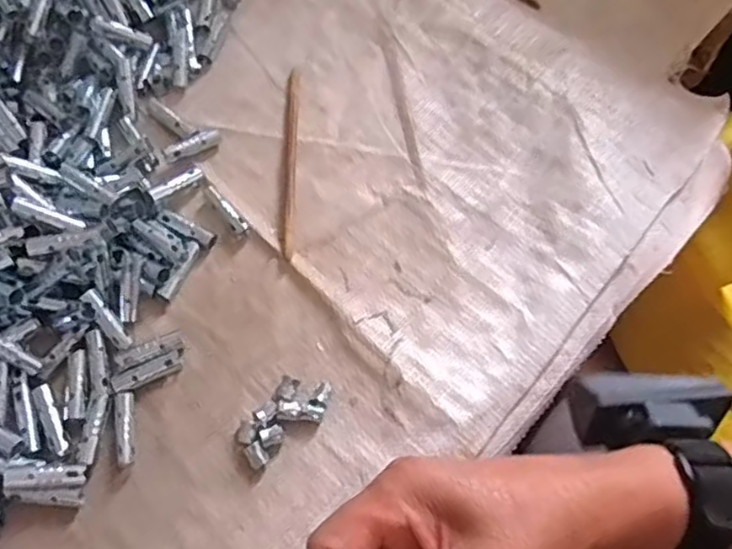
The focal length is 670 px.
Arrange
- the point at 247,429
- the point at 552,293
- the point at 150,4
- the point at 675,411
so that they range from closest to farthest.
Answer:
the point at 675,411, the point at 247,429, the point at 552,293, the point at 150,4

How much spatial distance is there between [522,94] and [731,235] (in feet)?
0.615

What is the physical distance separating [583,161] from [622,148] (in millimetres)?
29

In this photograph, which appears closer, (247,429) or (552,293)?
(247,429)

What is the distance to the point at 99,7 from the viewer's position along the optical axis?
1.424ft

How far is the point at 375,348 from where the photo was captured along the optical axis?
1.270 feet

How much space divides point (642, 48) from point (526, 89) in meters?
0.109

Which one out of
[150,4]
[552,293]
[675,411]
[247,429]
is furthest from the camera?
[150,4]

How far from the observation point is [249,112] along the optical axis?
45.3cm

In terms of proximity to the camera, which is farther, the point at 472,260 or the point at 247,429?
the point at 472,260

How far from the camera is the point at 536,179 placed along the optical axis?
17.31 inches

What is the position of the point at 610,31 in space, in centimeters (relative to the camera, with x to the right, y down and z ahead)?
(18.1, -18.0, 50.6)

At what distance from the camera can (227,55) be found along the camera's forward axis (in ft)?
1.534

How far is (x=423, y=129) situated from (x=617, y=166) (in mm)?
127

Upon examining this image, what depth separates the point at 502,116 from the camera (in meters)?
0.456

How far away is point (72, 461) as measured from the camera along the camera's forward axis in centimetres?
35.2

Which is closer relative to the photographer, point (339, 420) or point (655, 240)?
point (339, 420)

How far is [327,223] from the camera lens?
423mm

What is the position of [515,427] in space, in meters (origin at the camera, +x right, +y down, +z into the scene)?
(0.084, 0.086, 0.380)

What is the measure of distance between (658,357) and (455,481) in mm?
570

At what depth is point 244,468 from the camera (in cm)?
36.1

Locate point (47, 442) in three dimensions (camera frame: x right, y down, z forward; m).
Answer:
(-0.171, 0.090, 0.356)

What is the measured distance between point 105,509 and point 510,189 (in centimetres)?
30.4
